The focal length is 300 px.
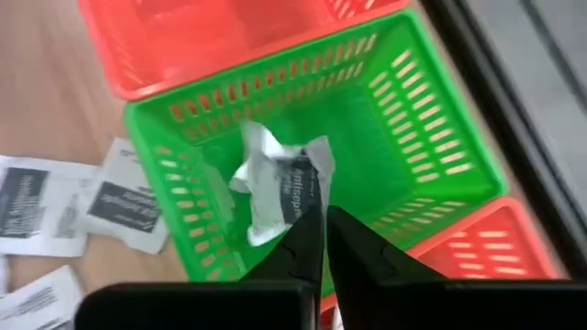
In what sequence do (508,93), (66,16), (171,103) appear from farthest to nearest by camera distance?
1. (508,93)
2. (66,16)
3. (171,103)

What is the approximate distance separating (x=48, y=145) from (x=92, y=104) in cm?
3.3

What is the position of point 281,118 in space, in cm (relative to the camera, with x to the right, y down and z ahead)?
(-1.1, -3.1, 19.2)

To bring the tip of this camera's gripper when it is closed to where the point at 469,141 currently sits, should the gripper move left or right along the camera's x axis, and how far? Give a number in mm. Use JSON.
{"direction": "right", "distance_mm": 77}

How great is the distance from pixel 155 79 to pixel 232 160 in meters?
0.06

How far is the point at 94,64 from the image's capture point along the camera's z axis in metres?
0.18

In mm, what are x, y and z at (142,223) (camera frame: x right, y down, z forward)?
(-89, 33, 169)

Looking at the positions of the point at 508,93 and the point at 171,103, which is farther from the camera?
the point at 508,93

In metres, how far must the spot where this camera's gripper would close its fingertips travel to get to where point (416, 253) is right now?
0.05

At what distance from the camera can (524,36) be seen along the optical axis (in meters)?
0.24

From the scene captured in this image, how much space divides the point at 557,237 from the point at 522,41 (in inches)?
5.97

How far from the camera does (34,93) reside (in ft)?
0.57

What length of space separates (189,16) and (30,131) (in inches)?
4.60

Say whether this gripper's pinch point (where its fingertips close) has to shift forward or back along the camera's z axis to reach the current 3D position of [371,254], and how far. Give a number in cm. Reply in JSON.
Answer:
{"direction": "back", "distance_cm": 4.1}

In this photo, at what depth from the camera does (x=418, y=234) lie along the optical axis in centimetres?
14.4

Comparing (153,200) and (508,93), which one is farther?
(508,93)

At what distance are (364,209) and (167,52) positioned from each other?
161mm

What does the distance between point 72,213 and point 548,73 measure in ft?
1.14

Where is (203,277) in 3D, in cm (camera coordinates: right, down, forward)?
(-4.0, 4.7, 12.5)

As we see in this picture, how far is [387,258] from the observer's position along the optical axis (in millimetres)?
66

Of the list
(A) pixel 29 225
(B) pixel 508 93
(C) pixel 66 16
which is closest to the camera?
(A) pixel 29 225

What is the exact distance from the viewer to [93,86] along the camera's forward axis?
17.9cm

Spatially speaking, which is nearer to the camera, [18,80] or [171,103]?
[171,103]

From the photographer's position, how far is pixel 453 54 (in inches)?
8.69

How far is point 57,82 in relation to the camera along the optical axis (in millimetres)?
177

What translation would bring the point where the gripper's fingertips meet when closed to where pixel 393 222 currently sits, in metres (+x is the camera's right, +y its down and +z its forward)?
(0.047, 0.015, 0.071)

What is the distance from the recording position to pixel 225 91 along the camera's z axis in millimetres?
147
